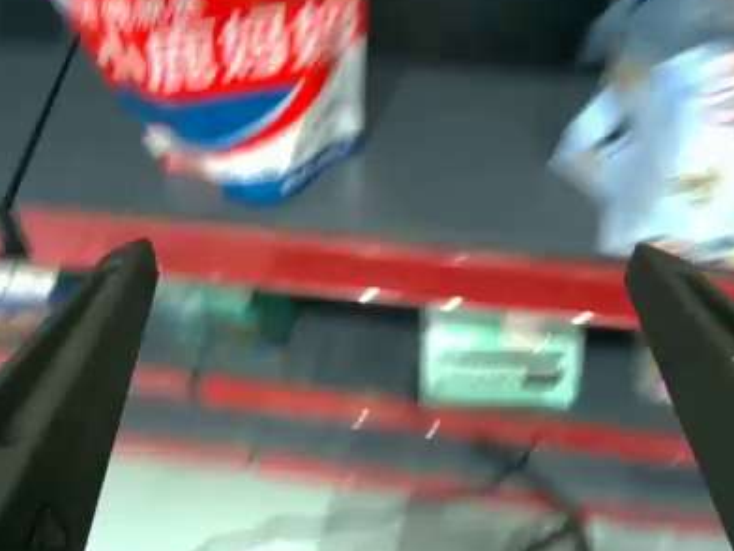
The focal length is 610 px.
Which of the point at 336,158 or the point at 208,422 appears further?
the point at 208,422

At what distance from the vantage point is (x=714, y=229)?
12.03 inches

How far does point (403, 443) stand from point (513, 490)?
207mm

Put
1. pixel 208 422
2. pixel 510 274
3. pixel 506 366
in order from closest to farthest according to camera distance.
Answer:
pixel 510 274 → pixel 506 366 → pixel 208 422

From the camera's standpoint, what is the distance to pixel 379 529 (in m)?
1.159

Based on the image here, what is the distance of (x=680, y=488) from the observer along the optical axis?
1.038 m

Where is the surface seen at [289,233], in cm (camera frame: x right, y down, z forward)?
(-4.7, -2.5, 36.6)

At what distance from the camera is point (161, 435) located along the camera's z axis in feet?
3.287

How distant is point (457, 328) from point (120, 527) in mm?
889

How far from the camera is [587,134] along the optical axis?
1.149 ft

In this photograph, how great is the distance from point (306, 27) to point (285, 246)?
4.95 inches

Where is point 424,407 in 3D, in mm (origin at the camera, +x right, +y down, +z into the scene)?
(64, 152, 698)

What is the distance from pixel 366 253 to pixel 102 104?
0.212 meters

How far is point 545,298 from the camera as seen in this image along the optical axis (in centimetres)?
36.8

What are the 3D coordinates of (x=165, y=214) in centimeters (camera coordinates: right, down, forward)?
(-12.5, -3.7, 37.4)

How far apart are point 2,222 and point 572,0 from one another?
0.412 meters

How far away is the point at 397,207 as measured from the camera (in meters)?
0.371

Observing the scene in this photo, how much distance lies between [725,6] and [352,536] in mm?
1070

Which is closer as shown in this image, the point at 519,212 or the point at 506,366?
the point at 519,212

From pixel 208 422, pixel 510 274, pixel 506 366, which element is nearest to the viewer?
pixel 510 274

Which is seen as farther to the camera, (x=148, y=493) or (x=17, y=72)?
(x=148, y=493)

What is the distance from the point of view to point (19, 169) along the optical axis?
39.3cm

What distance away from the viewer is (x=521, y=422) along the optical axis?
694mm
